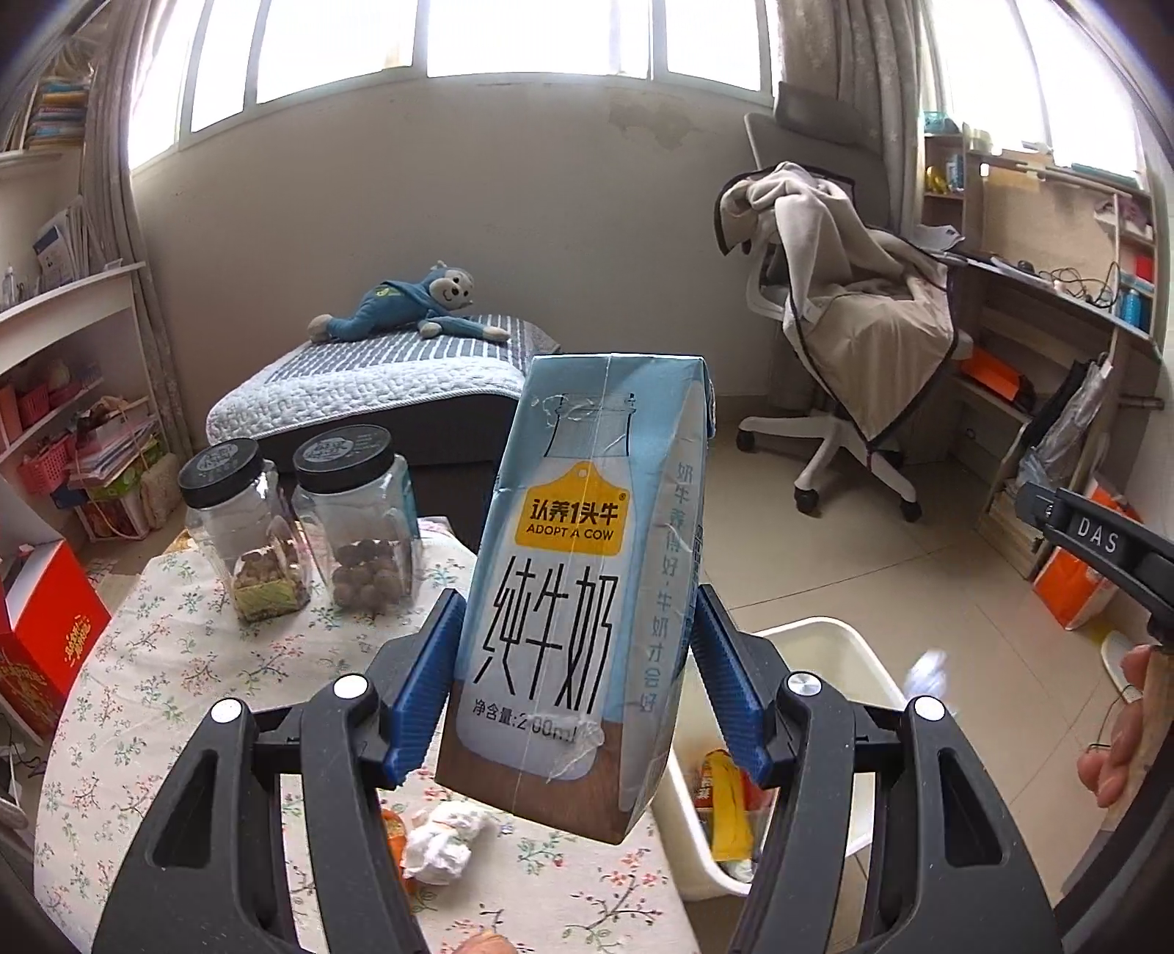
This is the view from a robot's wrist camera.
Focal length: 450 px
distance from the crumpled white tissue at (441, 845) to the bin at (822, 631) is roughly 37.3cm
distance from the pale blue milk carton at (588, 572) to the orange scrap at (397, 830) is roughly 26.8cm
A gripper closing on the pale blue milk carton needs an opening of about 5.1cm.
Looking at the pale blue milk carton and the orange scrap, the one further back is the orange scrap.
